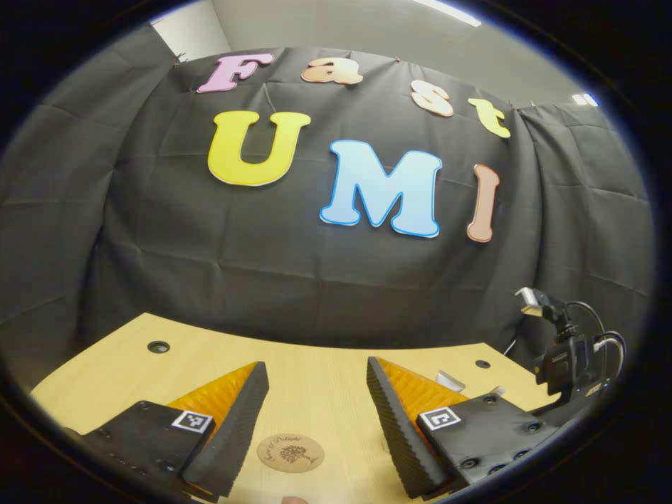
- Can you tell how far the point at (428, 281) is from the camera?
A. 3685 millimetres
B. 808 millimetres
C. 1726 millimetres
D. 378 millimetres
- B. 808 millimetres
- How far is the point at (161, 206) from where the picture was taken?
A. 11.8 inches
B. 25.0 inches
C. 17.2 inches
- B. 25.0 inches
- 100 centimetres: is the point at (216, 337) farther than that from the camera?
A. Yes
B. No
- B. No
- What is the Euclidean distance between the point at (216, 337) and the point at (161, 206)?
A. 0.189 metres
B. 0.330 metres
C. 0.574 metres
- C. 0.574 metres
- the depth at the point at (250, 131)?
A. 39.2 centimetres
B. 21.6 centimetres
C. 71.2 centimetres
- C. 71.2 centimetres
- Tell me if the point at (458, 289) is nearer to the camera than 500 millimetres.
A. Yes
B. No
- B. No
